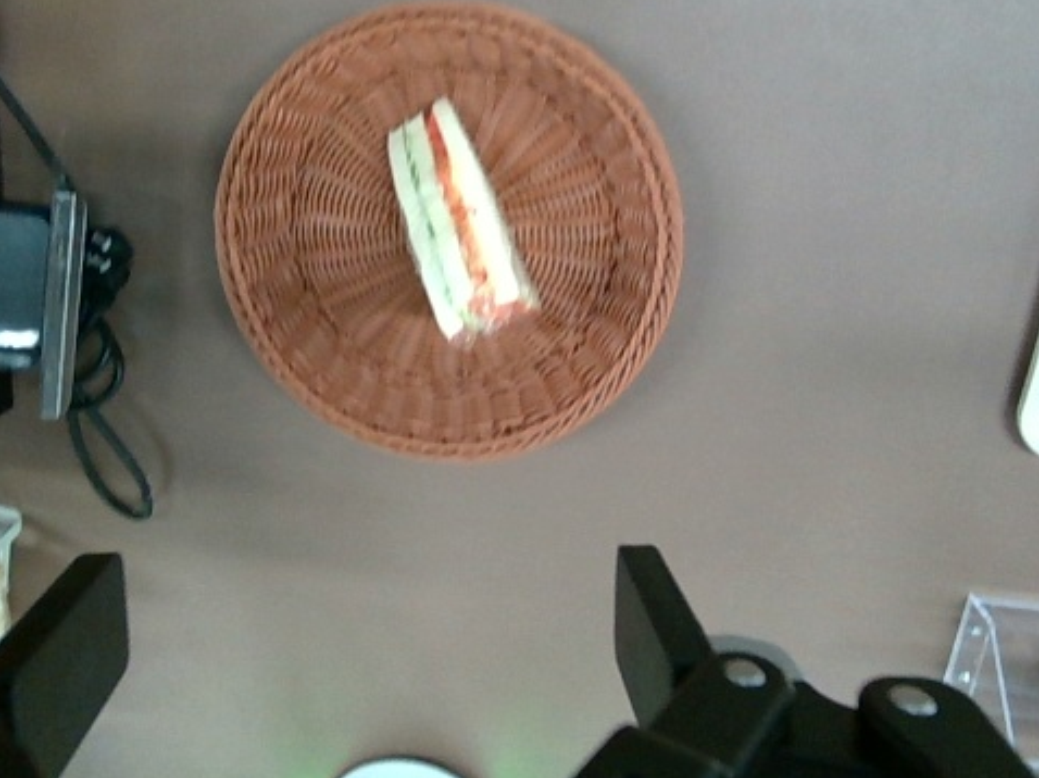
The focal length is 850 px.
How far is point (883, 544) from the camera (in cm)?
61.2
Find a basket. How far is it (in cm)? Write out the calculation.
Position in the image: (324, 294)
Edge pixels: (216, 231), (681, 231)
Apparent size = 681 - 216 = 465 px
True size ~ 29.2 cm
Depth = focal length * true size / apparent size = 850 * 29.2 / 465 = 53.4 cm
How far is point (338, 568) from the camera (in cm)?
65.9
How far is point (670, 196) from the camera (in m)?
0.50
